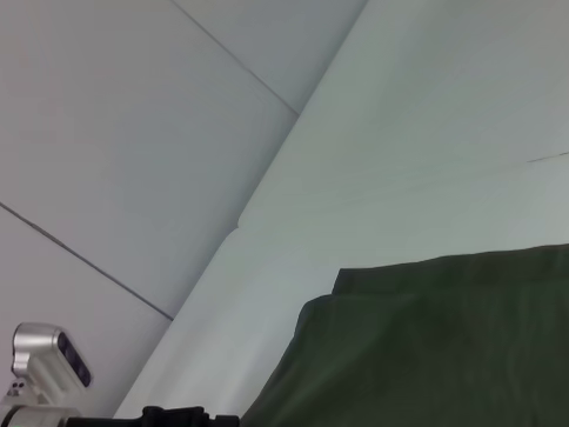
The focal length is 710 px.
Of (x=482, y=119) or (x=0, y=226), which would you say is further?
(x=0, y=226)

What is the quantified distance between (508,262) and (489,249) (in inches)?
1.11

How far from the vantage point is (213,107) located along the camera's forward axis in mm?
1096

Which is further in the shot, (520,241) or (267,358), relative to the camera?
(267,358)

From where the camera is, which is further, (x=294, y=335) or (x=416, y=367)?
(x=294, y=335)

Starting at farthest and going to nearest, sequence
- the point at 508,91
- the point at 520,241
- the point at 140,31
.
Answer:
1. the point at 140,31
2. the point at 508,91
3. the point at 520,241

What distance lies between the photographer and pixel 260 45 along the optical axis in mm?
1140

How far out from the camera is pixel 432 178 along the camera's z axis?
0.677 m

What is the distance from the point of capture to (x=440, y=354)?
1.670 ft

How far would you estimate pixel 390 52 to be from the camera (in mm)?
993

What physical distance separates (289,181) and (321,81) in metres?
0.253

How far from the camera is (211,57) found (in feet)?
3.602

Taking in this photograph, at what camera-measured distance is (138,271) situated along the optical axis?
102.9 centimetres

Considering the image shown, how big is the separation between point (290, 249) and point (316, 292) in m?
0.131

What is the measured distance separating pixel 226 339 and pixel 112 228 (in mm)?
281

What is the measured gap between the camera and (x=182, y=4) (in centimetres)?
107.7

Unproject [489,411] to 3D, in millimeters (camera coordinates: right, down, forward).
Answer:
(127, 122, 439)

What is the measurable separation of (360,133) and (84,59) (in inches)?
15.79

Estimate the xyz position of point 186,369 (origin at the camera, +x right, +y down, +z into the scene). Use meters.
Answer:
(-0.117, 0.188, 0.871)

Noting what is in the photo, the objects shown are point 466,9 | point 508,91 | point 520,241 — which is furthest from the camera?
point 466,9

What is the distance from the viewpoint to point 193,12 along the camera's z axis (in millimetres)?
1085

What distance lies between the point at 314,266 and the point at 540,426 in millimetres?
389

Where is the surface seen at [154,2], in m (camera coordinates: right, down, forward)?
(-0.189, -0.308, 1.055)
